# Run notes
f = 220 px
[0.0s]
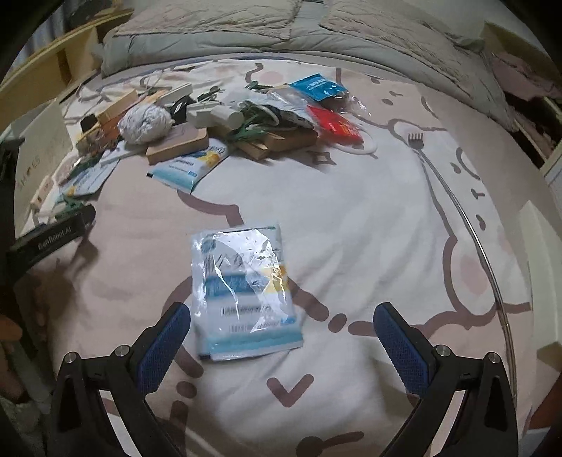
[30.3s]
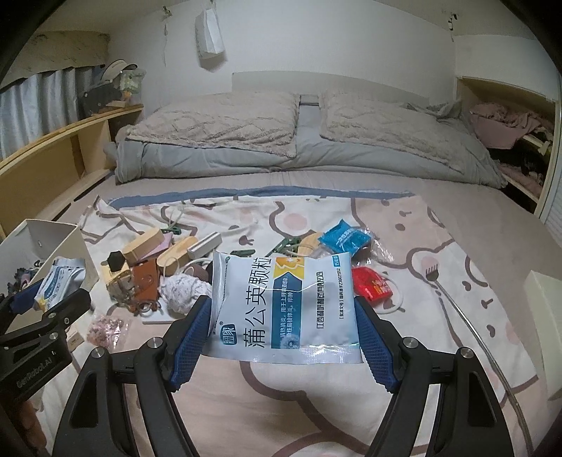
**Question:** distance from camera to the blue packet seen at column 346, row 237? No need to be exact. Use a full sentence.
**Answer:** The blue packet seen at column 346, row 237 is at a depth of 33 centimetres.

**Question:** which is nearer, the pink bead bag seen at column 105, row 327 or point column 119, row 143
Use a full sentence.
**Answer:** Out of the pink bead bag seen at column 105, row 327 and point column 119, row 143, closest to the camera is the pink bead bag seen at column 105, row 327.

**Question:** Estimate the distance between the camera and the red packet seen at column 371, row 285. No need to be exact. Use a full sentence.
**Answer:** The red packet seen at column 371, row 285 appears at a camera distance of 28 centimetres.

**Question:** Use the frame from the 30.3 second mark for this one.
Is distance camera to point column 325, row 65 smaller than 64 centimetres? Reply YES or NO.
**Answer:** NO

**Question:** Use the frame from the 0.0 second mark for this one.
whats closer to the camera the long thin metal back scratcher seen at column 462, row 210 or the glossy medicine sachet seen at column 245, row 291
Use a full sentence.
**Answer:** When the long thin metal back scratcher seen at column 462, row 210 and the glossy medicine sachet seen at column 245, row 291 are compared by distance to the camera, the closer is the glossy medicine sachet.

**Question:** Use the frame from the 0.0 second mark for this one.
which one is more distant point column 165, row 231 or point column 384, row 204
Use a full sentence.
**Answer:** Depth comparison of point column 165, row 231 and point column 384, row 204: the farther is point column 384, row 204.

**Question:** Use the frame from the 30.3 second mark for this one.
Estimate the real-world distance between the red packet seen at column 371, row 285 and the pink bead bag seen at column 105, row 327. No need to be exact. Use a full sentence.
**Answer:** The real-world distance between the red packet seen at column 371, row 285 and the pink bead bag seen at column 105, row 327 is approximately 38 centimetres.

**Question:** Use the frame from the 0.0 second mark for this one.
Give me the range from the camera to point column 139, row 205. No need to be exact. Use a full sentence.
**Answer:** The depth of point column 139, row 205 is 17 centimetres.

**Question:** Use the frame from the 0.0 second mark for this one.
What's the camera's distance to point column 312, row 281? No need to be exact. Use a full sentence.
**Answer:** The depth of point column 312, row 281 is 15 centimetres.

